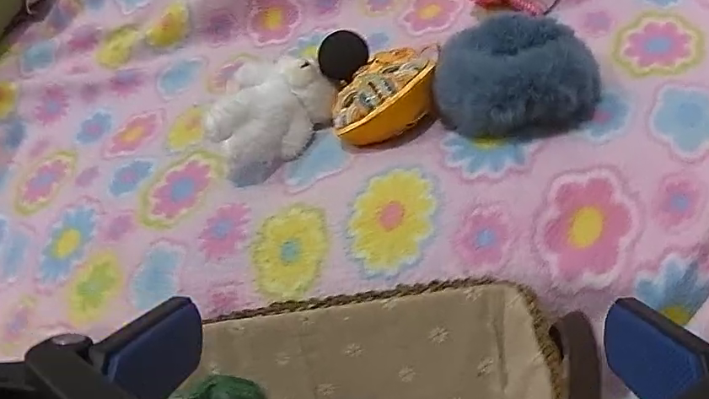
To move the blue furry pouf onto the spot of the white plush toy by the shortest path, which way does it go in the image, right or left? Left.
If the wrist camera were rolled a half turn about its viewing axis before the shot, which side of the blue furry pouf would the white plush toy appear on, left or right? Right.
